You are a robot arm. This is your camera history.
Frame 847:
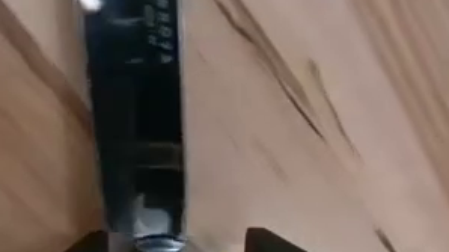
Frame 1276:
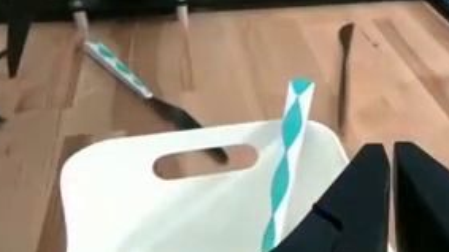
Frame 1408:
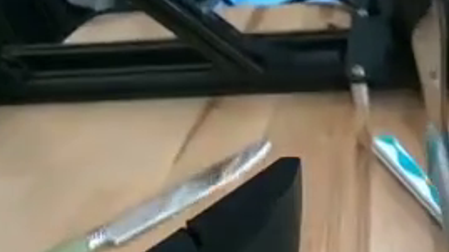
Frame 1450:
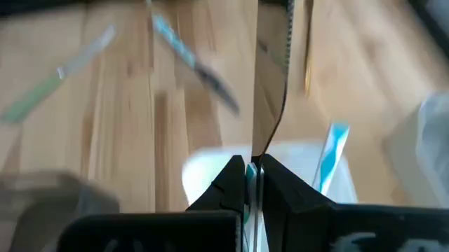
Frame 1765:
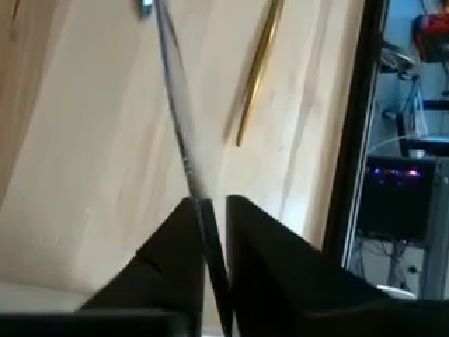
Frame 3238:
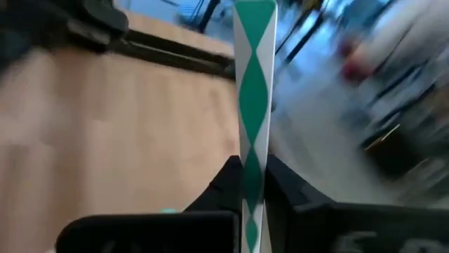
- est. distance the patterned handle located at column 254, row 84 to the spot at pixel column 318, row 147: 2505 mm
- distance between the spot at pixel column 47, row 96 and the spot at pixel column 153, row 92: 164 mm
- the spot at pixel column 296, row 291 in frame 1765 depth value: 65 mm
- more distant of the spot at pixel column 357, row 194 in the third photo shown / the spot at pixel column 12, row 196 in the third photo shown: The spot at pixel column 12, row 196 in the third photo shown
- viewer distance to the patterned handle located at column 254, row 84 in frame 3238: 76 mm
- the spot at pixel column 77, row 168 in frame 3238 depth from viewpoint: 287 mm
